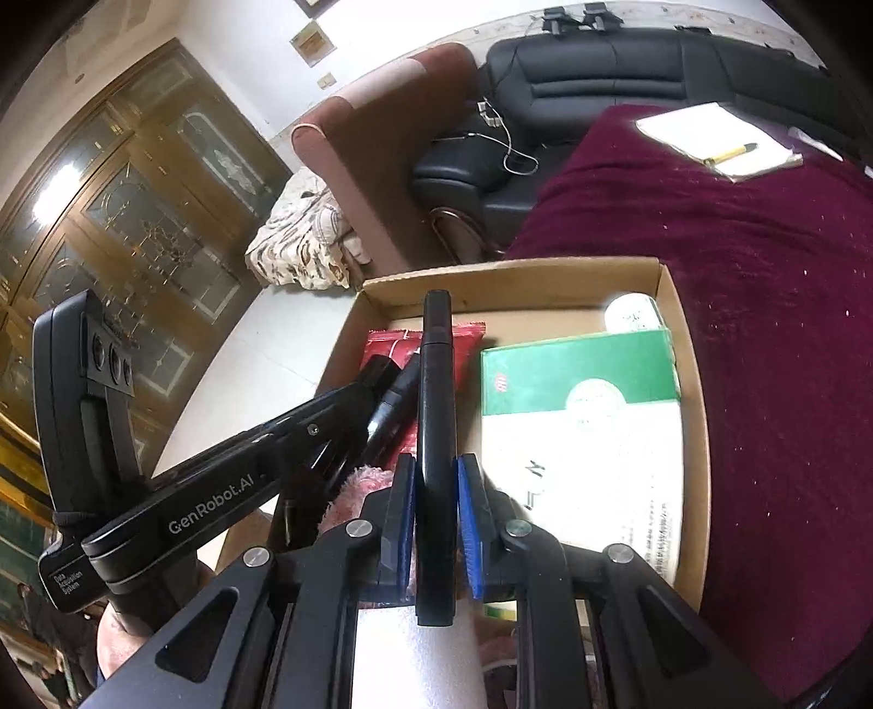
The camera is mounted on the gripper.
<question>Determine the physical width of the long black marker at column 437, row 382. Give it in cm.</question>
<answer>1.4</answer>
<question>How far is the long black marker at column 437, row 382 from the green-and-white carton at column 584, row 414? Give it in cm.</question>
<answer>5.9</answer>
